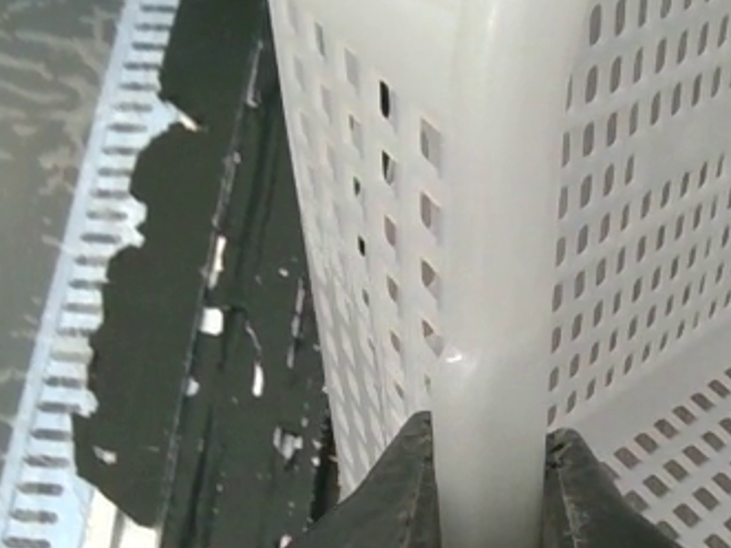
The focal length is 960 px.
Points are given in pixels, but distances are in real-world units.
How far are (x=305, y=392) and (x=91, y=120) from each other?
0.166m

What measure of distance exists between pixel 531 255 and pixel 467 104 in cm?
1.8

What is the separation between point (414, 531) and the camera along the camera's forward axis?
0.099 meters

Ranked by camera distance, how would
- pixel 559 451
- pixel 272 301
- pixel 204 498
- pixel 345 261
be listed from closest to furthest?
pixel 559 451, pixel 345 261, pixel 204 498, pixel 272 301

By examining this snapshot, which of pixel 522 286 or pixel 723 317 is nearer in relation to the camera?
pixel 522 286

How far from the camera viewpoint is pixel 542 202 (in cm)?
10.5

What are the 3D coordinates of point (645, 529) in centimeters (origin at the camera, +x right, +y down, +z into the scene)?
(2.9, 2.6, 9.5)

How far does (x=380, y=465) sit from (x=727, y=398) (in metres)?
0.215

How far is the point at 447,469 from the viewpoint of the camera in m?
0.118

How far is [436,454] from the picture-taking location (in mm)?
123

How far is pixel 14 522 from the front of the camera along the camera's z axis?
0.396 meters

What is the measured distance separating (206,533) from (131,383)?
2.81 inches

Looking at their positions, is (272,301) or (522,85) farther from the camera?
(272,301)

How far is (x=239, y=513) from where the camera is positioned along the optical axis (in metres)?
0.386

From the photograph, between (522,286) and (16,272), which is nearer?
(522,286)

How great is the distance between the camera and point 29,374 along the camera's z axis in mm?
420

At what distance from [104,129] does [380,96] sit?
1.121 ft

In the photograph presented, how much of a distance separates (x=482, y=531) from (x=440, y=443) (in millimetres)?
13

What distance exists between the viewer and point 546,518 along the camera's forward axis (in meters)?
0.117

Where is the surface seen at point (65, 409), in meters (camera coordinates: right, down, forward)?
(-0.121, 0.056, 0.412)

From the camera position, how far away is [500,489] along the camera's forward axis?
0.117 meters

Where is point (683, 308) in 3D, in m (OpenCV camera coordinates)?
(0.100, 0.011, 0.289)

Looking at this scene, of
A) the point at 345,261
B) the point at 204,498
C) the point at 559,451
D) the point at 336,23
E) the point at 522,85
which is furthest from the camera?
the point at 204,498
